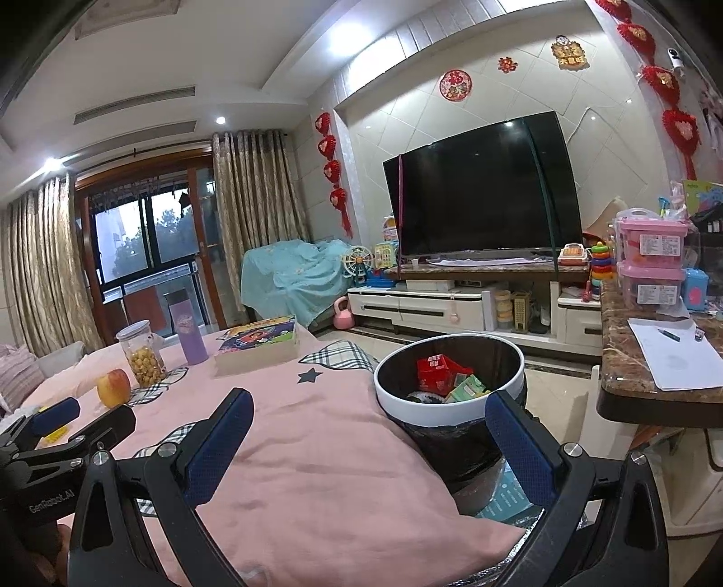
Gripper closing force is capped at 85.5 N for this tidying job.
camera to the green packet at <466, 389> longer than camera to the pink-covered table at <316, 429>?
yep
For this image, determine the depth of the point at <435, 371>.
39.4 cm
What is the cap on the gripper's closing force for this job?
The gripper's closing force is capped at 85.5 N.
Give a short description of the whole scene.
This is a living room seen through a wide-angle lens, with dark gripper jaws at the bottom edge. A pink cloth with a few items on it fills the foreground, beside a lined bin and a brown-topped table. Behind them are a large screen, red hanging decorations and a window with patterned curtains.
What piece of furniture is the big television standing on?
A low white TV cabinet
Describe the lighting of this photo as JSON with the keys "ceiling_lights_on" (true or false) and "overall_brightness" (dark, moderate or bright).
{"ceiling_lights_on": true, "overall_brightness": "moderate"}
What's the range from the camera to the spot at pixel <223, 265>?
262.5 cm
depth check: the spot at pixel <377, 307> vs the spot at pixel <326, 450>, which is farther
the spot at pixel <377, 307>
